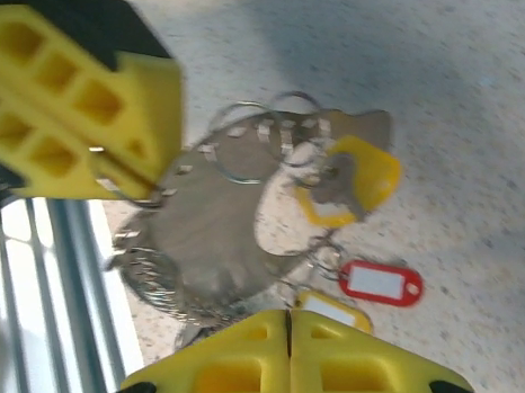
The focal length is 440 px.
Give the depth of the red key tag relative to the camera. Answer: 10 inches
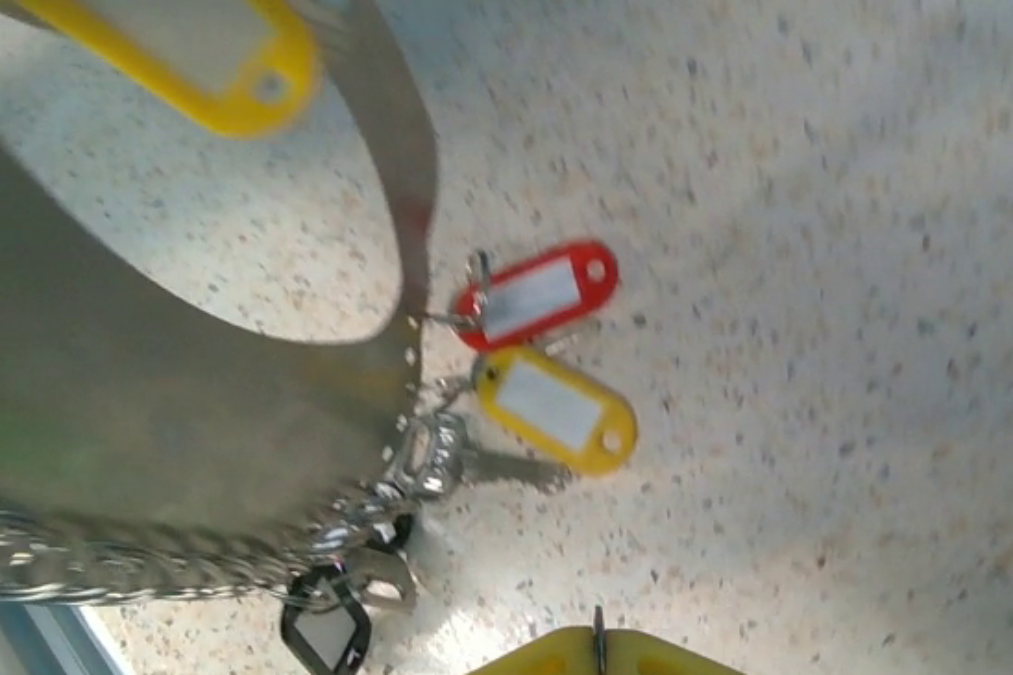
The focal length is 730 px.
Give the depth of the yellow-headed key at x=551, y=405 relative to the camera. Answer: 8 inches
